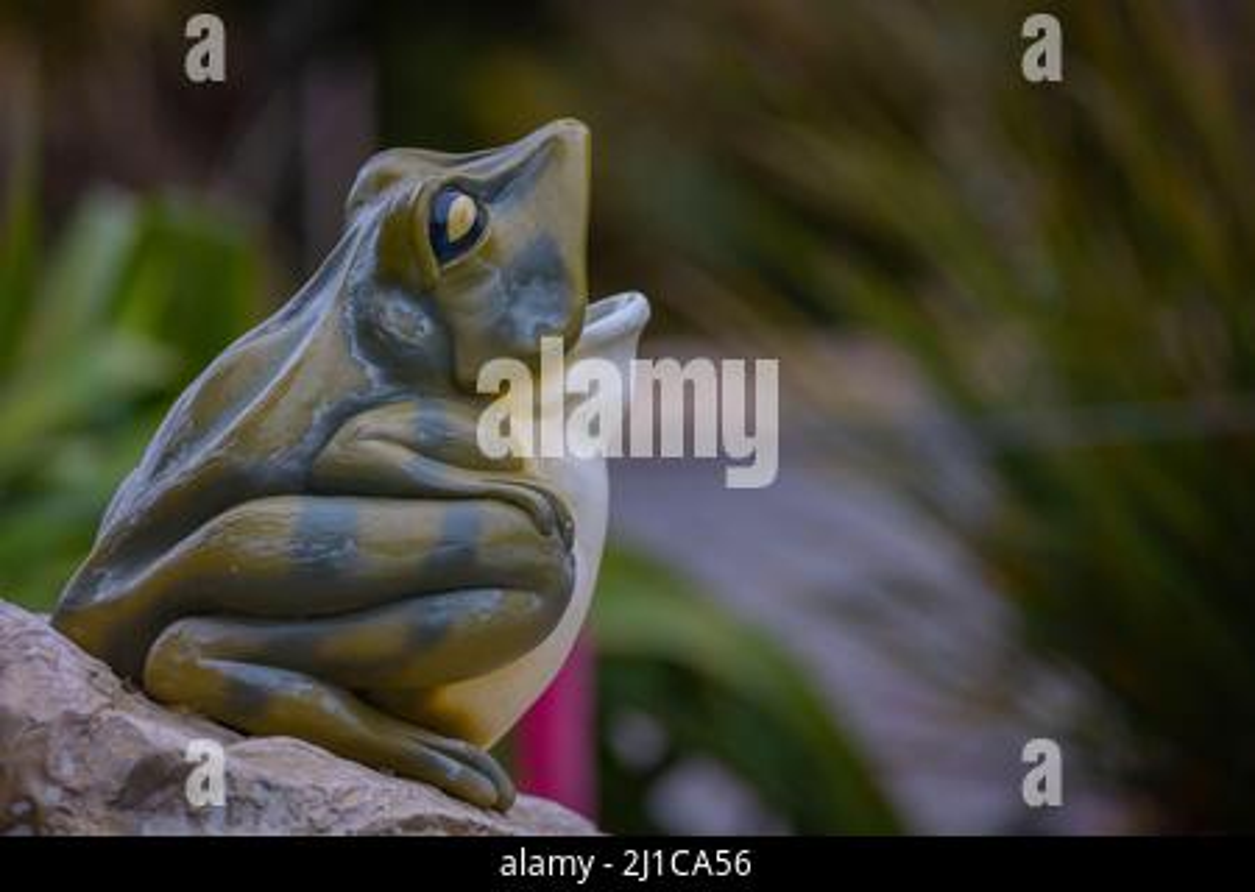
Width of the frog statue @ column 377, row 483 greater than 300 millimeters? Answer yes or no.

No.

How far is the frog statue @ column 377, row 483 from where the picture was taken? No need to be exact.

Maybe 120 centimeters.

